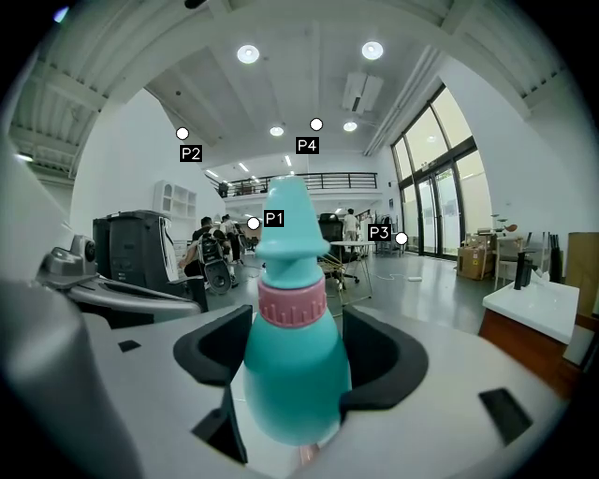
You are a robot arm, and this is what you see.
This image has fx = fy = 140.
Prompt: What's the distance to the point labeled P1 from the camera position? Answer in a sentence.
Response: The estimated depth of the point labeled P1 from the camera is 6.39 meters.

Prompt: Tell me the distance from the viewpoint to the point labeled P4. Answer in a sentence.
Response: The camera is separated from the point labeled P4 by 4.45 meters.

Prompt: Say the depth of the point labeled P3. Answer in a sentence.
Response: The range from the camera to the point labeled P3 is 3.97 meters.

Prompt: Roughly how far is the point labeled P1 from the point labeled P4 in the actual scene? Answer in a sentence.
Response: distance from the point labeled P1 to the point labeled P4 is roughly 4.93 meters

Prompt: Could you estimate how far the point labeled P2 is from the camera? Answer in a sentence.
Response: The depth of the point labeled P2 is 3.72 meters.

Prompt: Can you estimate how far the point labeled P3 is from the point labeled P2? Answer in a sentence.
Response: In the real scene, the point labeled P2 and the point labeled P3 are separated by 8.69 meters, point to point.

